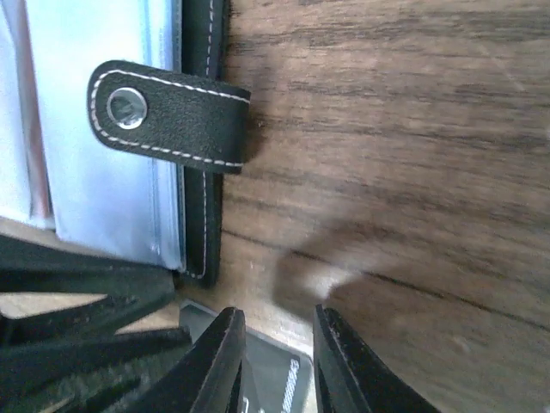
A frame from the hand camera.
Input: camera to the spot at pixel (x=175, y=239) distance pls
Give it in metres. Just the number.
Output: 0.109
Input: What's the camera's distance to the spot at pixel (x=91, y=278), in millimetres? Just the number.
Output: 103
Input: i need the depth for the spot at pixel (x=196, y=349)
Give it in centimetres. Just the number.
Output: 6.7
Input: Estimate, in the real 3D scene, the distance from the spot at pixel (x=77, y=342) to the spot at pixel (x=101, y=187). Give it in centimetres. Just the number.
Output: 5.5
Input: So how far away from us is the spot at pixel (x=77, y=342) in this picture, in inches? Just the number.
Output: 3.2
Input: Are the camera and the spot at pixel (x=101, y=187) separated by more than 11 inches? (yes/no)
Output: no
